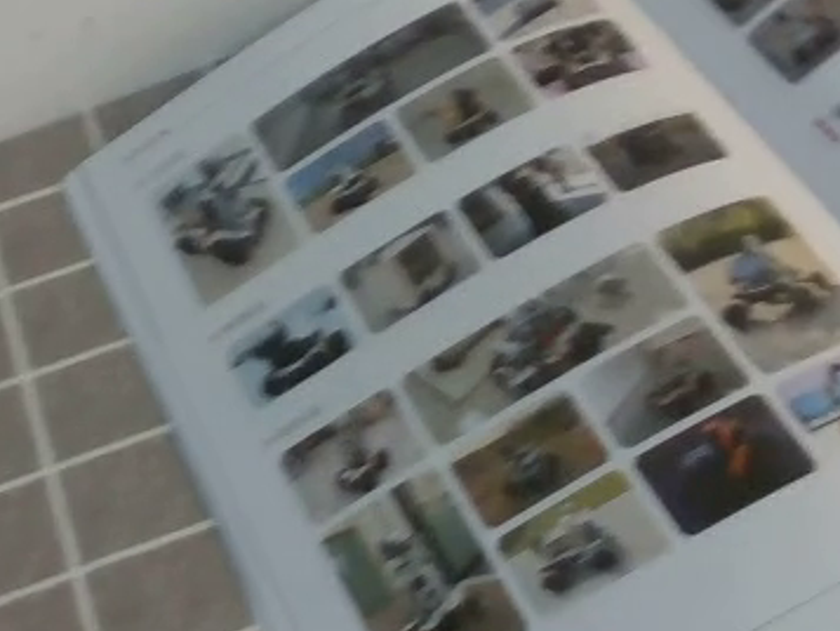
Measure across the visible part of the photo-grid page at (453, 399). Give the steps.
Actual size ~ 21.2 cm
Edges: (224, 528), (811, 199)
Size in pixels = sqrt((811 - 224)**2 + (528 - 199)**2) = 673 px
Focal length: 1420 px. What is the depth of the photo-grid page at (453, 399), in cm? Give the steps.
Distance = focal length * actual size / size in pixels = 1420 * 21.2 / 673 = 44.7 cm
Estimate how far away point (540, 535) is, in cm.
40.3
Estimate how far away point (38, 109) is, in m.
0.55
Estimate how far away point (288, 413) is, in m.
0.45
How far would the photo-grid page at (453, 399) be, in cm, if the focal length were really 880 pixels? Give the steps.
Distance = focal length * actual size / size in pixels = 880 * 21.2 / 673 = 27.7 cm
